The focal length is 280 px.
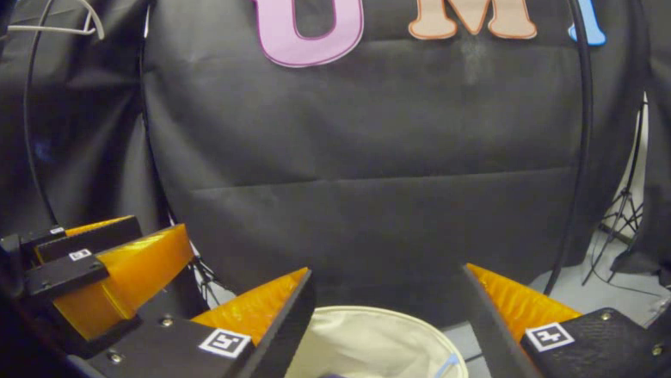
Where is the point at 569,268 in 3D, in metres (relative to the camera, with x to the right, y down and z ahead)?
(1.125, 0.505, 0.959)

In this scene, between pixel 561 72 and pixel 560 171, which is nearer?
pixel 561 72

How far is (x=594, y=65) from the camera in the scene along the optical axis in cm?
40.6

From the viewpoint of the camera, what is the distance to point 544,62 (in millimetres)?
452

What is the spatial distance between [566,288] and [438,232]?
3.125ft

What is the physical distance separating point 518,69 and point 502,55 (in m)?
0.05

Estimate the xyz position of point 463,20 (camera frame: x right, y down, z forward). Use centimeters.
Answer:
(26.2, -41.1, 44.1)

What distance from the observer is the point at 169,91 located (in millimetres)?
584

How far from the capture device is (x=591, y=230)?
77.9cm

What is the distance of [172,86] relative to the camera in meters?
0.58

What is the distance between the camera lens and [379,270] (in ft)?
2.38

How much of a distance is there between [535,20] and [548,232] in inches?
27.62

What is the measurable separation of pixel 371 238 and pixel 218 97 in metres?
0.54

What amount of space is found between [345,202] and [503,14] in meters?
0.64

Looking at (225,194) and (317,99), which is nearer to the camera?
(317,99)

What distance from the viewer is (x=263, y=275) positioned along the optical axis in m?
0.76

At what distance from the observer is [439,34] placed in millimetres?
466

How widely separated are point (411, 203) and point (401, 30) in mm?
447

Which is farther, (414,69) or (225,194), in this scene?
(225,194)

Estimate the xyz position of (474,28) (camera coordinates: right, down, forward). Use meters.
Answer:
(0.291, -0.395, 0.448)

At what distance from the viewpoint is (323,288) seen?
2.523ft
